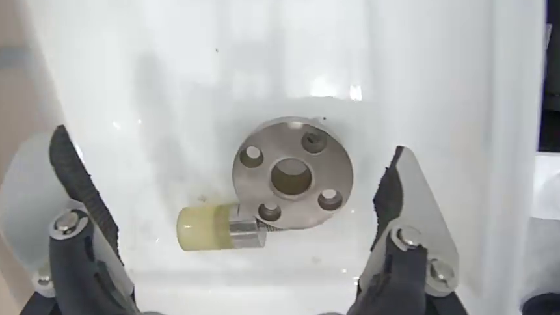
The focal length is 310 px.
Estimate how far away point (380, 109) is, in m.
0.149
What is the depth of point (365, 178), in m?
0.162
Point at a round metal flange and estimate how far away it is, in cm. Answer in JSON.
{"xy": [291, 181], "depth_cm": 14.9}
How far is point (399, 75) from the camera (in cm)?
14.3
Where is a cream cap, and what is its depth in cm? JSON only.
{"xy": [219, 229], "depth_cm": 17.0}
